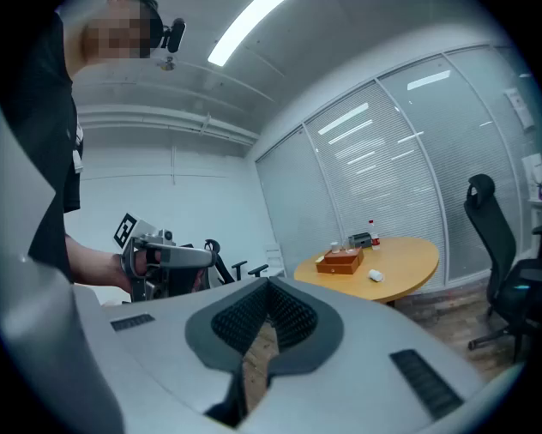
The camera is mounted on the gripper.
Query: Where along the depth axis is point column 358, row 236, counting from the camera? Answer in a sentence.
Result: Along the camera's viewing axis, point column 358, row 236 is 111 centimeters out.
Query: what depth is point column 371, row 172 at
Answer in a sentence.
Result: Relative to the camera, point column 371, row 172 sits at a depth of 110 centimeters.
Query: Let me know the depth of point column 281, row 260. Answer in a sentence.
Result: Judging by eye, point column 281, row 260 is 204 centimeters from the camera.
